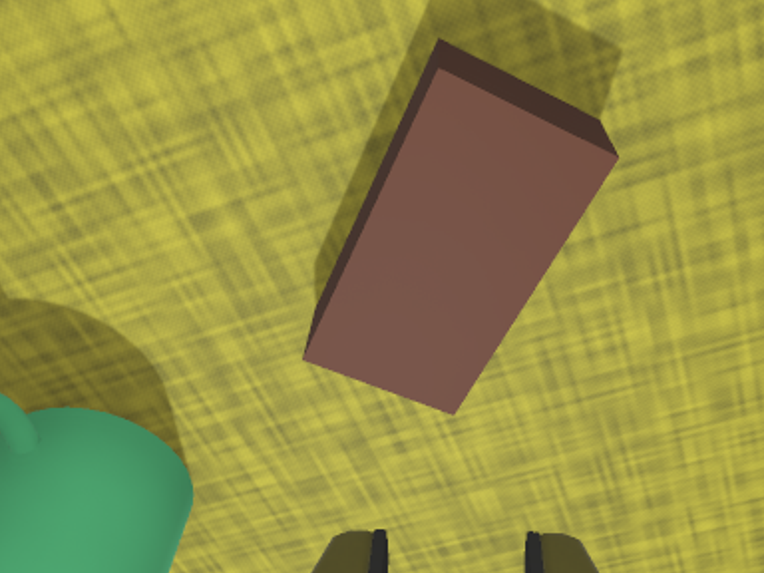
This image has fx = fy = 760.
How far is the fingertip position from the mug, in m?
approx. 0.175m

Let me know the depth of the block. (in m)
approx. 0.209m

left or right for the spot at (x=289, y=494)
left

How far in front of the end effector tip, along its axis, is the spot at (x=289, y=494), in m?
approx. 0.139m

